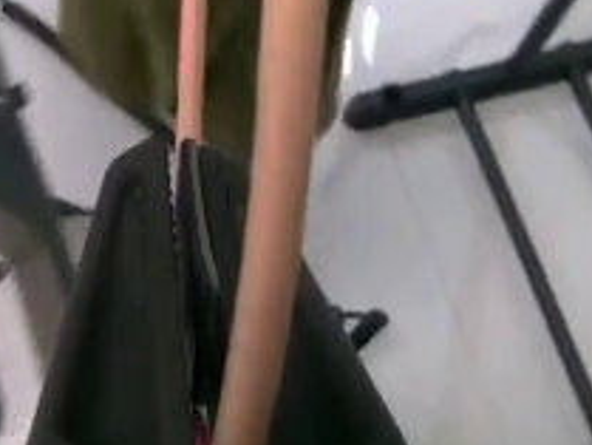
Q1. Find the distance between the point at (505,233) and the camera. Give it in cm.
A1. Roughly 112.1 cm.

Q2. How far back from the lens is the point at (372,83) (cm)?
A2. Roughly 115.9 cm.

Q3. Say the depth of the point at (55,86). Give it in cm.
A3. Roughly 110.8 cm.

